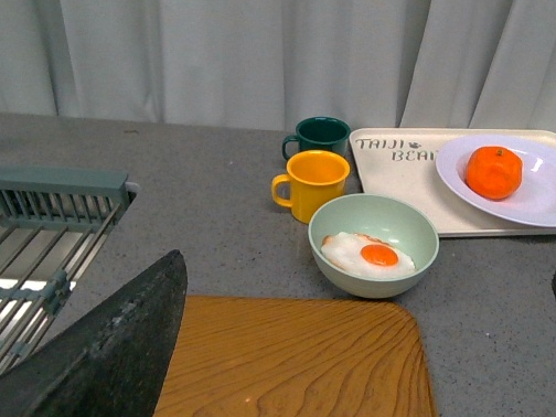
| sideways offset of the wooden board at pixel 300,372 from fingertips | left 3.0 centimeters |
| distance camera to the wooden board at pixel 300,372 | 36.8 centimeters |
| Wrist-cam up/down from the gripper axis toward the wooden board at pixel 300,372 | down |
